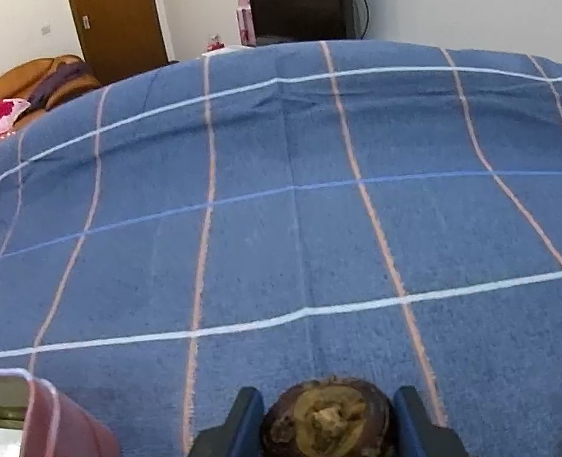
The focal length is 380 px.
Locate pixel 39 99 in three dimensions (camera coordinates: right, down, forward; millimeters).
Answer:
(-2033, -1182, 2552)

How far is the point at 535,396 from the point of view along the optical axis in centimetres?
10.2

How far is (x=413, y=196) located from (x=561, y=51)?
993 millimetres

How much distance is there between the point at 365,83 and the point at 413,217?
0.112m

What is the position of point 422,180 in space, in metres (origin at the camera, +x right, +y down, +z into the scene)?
(0.083, -0.031, 0.212)

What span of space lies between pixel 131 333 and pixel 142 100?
0.183 m

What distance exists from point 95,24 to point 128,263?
415.3 centimetres

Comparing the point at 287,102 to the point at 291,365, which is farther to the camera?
the point at 287,102

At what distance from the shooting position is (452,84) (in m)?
0.236

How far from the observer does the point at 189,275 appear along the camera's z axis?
17.6 centimetres

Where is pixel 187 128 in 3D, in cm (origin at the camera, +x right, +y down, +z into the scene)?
(-6.6, -7.1, 25.2)

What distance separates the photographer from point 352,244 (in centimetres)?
17.6

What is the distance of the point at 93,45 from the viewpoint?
128.08 inches

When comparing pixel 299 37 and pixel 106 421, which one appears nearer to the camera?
pixel 106 421

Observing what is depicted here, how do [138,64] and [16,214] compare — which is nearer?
[16,214]

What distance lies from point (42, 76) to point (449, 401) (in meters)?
3.856

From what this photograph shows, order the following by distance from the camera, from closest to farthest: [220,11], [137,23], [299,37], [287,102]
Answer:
[287,102] < [299,37] < [220,11] < [137,23]

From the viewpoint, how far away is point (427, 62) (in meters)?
0.241

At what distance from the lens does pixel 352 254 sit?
0.171m

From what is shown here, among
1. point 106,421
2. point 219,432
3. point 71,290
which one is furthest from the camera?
point 71,290

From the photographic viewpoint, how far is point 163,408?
0.124 m

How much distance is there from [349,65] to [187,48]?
12.089 feet

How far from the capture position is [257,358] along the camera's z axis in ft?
0.444
